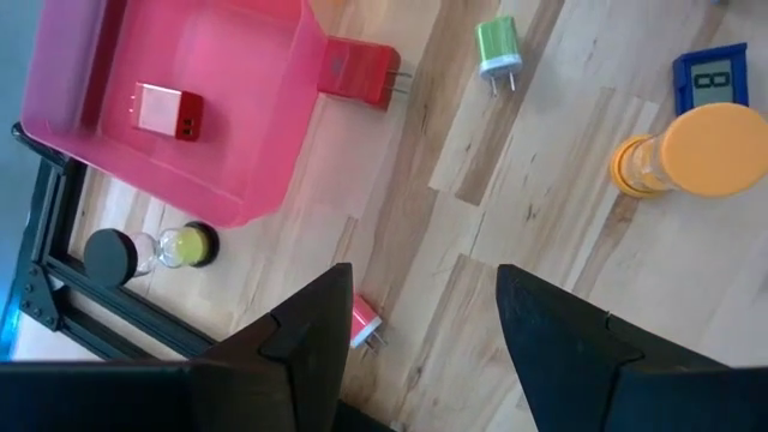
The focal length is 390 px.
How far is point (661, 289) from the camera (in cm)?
27.5
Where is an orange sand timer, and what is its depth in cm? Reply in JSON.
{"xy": [690, 151], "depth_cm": 18.3}
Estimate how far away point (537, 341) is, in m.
0.08
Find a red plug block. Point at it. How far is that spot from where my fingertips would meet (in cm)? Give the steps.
Where the fingertips would meet: pixel (422, 287), depth ≈ 11.0 cm
Red plug block: pixel (358, 72), depth ≈ 30.3 cm
Forward = object depth - fingertip depth = 30.3 - 11.0 = 19.3 cm
Right of the fingertips ≈ -3.2 cm
Down from the fingertips ≈ -13.4 cm
Total distance = √(forward² + right² + down²) = √(19.3² + (-3.2)² + (-13.4)²) = 23.7 cm
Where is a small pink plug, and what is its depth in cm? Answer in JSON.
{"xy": [364, 324], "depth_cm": 31.3}
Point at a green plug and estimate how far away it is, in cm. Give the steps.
Pixel: (498, 45)
Opposite edges: (479, 58), (520, 51)
Size in the image = √((520 - 479)² + (58 - 51)²) = 42 px
Real size ≈ 2.8 cm
Distance = focal length × real size / size in the image = 390 × 2.8 / 42 = 26.0 cm
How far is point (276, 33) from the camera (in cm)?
34.9
